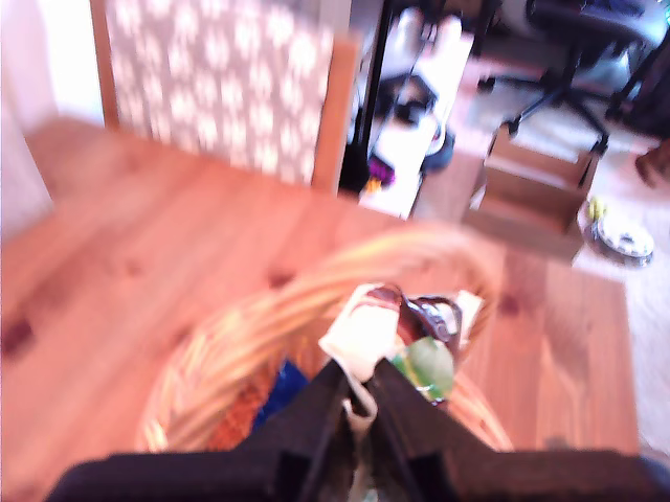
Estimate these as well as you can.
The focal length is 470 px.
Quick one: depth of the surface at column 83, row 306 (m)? 0.450
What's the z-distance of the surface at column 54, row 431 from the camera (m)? 0.367
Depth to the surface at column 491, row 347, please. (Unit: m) 0.461
